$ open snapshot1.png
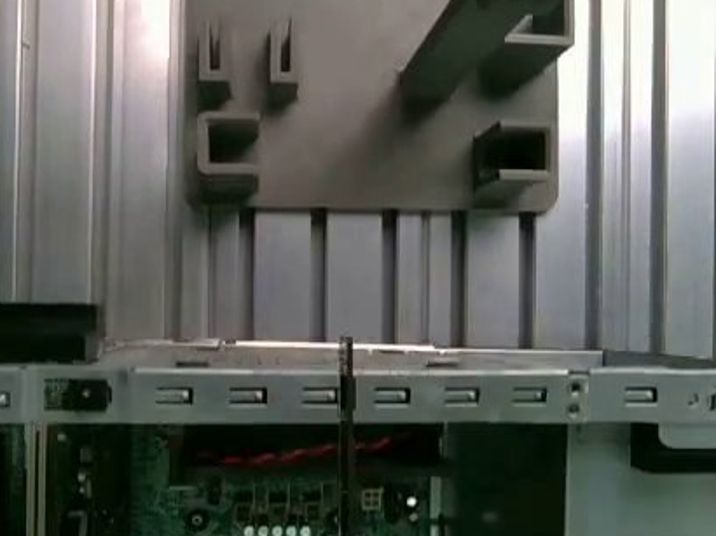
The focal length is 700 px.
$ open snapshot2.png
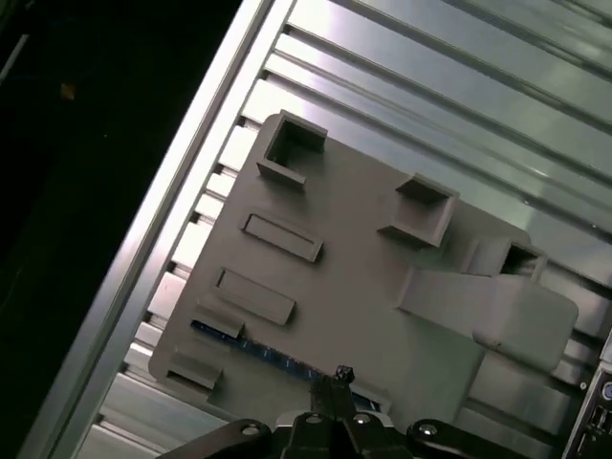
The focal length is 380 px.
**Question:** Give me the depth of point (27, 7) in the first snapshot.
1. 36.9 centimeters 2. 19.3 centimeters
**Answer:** 1. 36.9 centimeters

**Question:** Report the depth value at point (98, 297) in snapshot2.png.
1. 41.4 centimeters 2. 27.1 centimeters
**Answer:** 2. 27.1 centimeters

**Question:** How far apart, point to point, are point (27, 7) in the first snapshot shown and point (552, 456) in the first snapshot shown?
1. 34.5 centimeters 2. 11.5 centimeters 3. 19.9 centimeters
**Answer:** 1. 34.5 centimeters

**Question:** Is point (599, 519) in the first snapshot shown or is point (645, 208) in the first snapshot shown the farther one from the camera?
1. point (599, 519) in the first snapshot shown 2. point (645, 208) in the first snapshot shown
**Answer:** 2. point (645, 208) in the first snapshot shown

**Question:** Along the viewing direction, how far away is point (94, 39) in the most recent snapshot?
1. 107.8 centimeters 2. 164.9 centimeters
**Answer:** 1. 107.8 centimeters

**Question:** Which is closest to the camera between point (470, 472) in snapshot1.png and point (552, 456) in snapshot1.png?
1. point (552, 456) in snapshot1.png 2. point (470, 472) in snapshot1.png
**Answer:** 1. point (552, 456) in snapshot1.png

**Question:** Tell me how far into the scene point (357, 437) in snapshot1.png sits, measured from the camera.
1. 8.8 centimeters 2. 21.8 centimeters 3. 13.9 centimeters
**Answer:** 2. 21.8 centimeters

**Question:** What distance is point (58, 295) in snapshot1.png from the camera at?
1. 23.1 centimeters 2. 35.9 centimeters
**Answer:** 2. 35.9 centimeters

